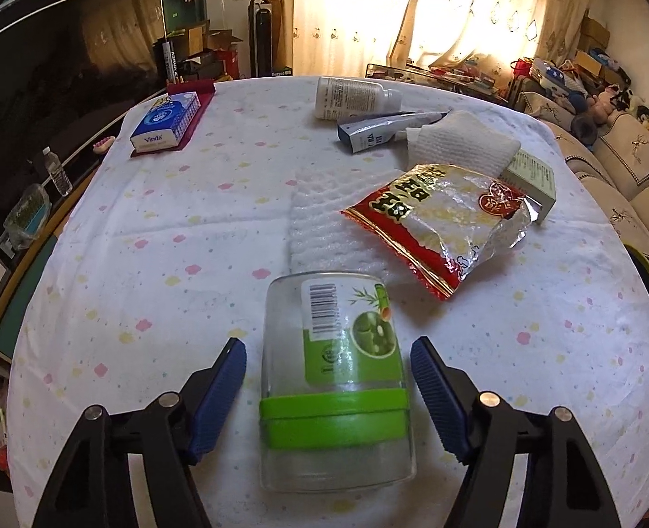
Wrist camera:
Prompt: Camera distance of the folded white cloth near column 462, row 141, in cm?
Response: I'd say 19.4 cm.

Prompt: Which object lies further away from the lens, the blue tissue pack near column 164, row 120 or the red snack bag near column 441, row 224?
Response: The blue tissue pack lies farther out.

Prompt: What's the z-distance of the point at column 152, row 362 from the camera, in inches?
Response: Estimated at 4.4 in.

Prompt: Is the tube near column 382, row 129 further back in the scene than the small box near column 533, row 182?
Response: yes

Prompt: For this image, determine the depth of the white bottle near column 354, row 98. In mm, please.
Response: The camera is 232 mm from the white bottle near column 354, row 98.

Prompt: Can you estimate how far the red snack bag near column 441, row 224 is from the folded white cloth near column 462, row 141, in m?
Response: Roughly 0.115 m.

